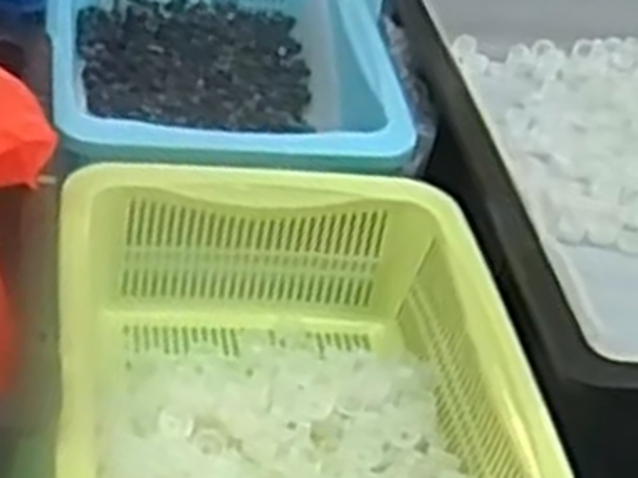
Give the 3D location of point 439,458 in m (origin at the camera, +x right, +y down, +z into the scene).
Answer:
(0.054, 0.102, 0.591)

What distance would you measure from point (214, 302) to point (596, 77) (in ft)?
1.30

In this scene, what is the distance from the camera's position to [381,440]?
59.8 centimetres

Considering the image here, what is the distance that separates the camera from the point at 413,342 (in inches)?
26.63

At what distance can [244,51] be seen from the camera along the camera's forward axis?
883mm

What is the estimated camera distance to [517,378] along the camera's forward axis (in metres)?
0.56

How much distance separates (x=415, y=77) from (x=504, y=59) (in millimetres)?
188

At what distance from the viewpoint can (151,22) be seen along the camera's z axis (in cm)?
88.1

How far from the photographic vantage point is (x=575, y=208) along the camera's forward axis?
2.645 feet

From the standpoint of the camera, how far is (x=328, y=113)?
83.1 centimetres

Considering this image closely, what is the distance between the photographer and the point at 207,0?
908mm

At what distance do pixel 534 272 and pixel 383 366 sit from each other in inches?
3.43

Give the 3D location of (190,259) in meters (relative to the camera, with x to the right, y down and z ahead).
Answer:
(-0.070, 0.011, 0.668)

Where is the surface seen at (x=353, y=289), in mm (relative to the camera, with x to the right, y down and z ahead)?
(17, 28, 689)

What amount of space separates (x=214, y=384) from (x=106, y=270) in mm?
88

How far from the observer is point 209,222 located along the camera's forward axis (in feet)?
2.15

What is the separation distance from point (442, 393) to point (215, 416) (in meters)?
0.12
